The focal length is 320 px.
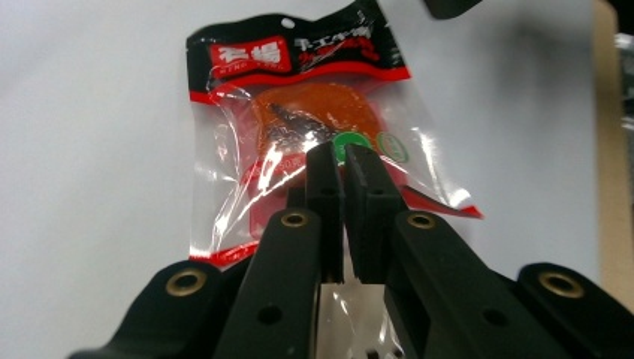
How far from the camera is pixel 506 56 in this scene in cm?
20.8

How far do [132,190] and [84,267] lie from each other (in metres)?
0.04

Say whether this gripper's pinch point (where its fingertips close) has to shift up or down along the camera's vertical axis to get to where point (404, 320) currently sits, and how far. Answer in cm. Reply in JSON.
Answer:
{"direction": "down", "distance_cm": 2.5}

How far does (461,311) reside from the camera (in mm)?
51

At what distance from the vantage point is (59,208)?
0.463ft

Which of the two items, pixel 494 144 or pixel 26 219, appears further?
pixel 494 144

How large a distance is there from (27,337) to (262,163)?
0.345 feet

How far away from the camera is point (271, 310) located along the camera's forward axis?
0.05m

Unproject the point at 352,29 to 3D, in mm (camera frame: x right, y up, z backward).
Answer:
(21, 84, -181)

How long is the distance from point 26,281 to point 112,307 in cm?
3.7

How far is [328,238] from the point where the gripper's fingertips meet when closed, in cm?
3.2

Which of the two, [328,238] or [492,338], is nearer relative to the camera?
[492,338]

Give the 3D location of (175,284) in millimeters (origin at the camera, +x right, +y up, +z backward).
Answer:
(-26, -20, -61)

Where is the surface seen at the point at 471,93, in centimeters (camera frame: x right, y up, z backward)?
(9.2, 5.0, -19.0)

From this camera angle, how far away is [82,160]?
0.15 m

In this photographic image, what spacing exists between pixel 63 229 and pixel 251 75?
0.11 m

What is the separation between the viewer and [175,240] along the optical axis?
0.451ft

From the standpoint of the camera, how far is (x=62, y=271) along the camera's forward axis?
5.05 inches

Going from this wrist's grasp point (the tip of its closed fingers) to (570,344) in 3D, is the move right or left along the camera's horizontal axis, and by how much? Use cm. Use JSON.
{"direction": "right", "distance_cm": 3.0}

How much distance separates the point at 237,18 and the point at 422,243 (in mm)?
197

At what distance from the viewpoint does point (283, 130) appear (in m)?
0.14

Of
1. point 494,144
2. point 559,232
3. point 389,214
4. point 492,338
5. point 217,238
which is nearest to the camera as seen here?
point 492,338

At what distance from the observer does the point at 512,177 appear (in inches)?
6.41

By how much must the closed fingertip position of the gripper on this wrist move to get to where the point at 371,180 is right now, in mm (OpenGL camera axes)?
(4, 6, 26)

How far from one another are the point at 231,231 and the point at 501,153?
0.467ft

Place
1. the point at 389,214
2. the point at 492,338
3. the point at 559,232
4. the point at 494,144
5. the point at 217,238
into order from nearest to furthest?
the point at 492,338, the point at 389,214, the point at 217,238, the point at 559,232, the point at 494,144

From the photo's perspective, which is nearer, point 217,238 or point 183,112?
point 217,238
